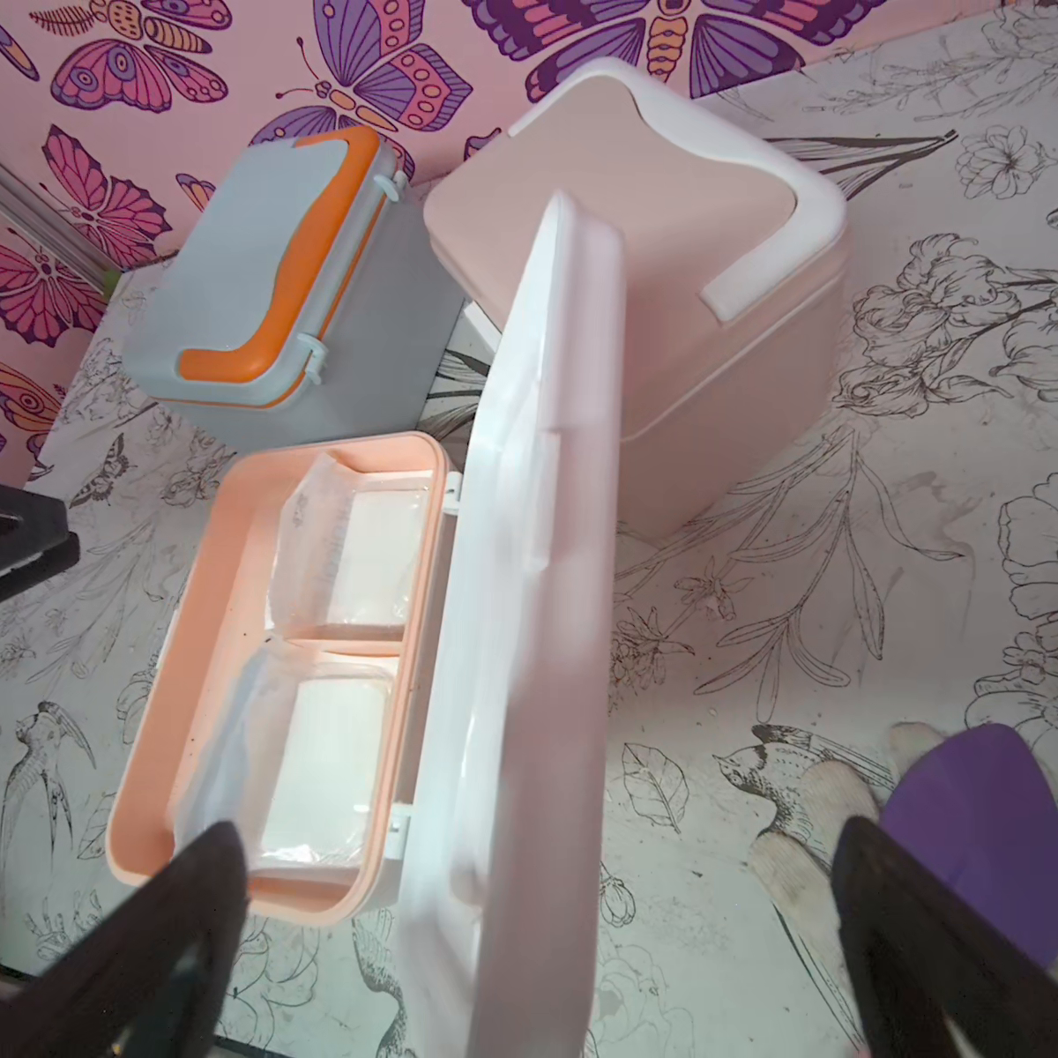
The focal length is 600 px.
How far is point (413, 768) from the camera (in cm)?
26.4
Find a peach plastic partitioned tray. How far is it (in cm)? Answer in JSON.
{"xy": [218, 629], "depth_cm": 35.4}
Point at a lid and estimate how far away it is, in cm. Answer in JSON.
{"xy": [224, 343], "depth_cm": 38.2}
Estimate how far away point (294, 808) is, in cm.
28.7
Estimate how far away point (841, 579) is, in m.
0.344
